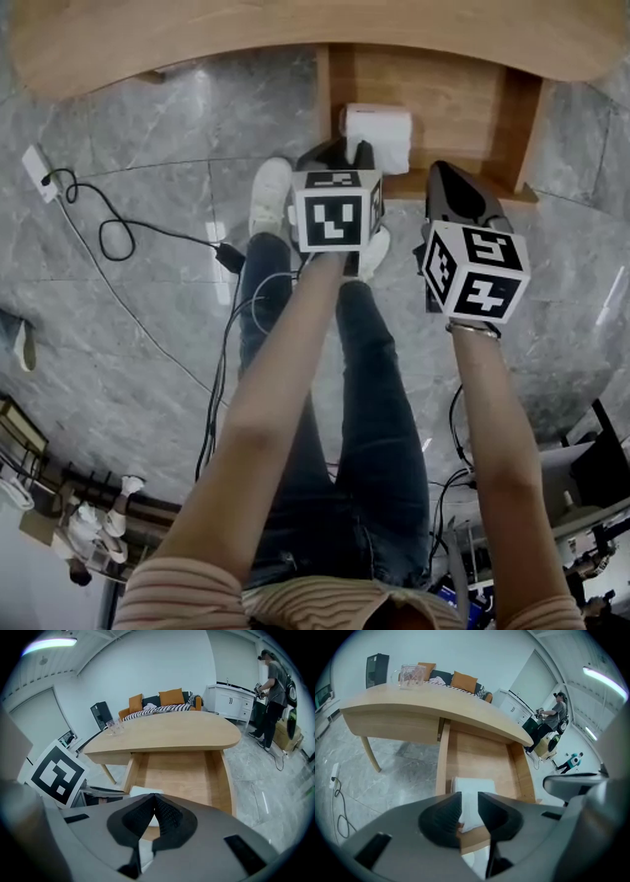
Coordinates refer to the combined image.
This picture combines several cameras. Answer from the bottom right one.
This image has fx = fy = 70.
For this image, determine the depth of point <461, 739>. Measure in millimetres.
about 254 millimeters
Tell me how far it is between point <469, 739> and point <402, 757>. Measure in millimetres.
about 526 millimeters
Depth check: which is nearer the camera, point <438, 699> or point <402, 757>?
point <438, 699>
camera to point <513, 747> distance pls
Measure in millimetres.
about 349 millimeters
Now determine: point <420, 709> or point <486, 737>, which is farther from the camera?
point <486, 737>
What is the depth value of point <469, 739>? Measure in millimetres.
about 271 millimeters
